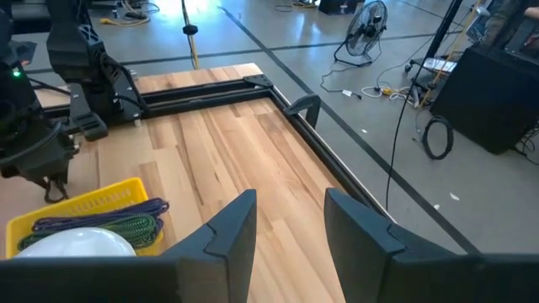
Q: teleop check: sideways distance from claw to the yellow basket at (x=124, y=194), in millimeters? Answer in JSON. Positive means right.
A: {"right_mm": -217}
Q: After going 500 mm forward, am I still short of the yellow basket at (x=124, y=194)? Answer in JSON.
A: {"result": false}
